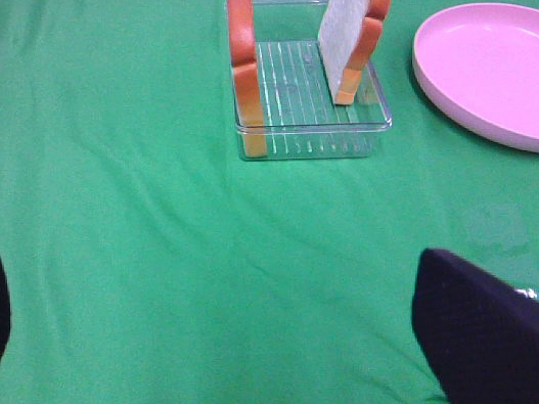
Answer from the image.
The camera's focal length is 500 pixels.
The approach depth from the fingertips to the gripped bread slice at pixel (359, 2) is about 35.2 centimetres.
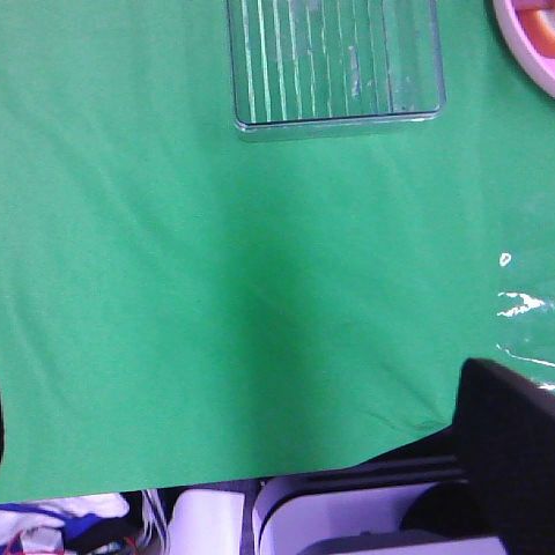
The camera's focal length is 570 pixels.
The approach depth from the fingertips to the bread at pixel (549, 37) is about 31.4 centimetres.
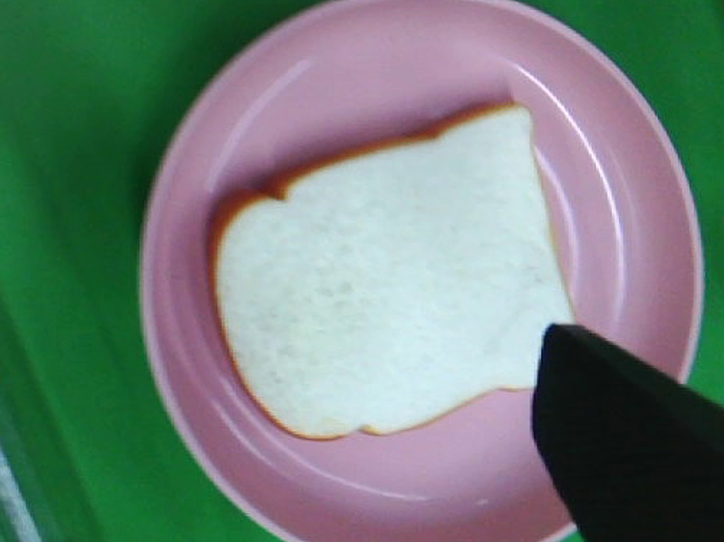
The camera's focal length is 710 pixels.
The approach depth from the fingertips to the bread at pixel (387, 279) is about 12.4 centimetres.
